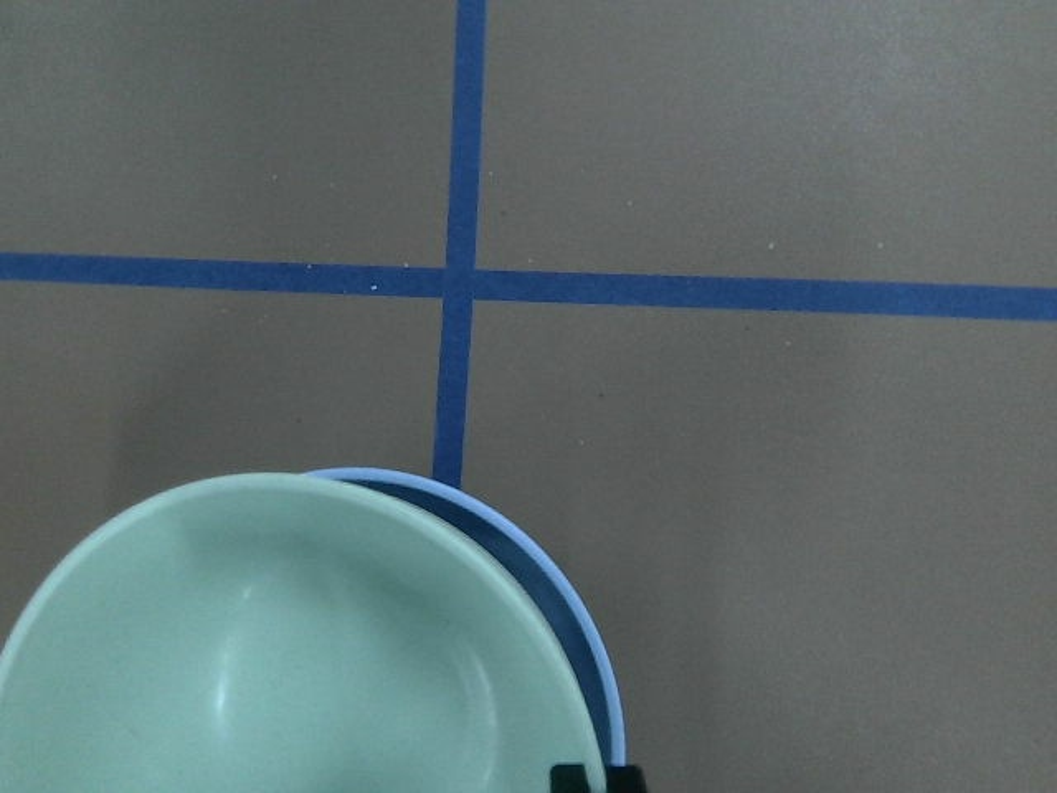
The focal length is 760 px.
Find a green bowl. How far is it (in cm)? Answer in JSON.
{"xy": [258, 631], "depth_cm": 20.3}
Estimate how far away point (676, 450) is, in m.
0.242
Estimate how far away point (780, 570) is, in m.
0.236
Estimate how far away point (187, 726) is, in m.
0.198
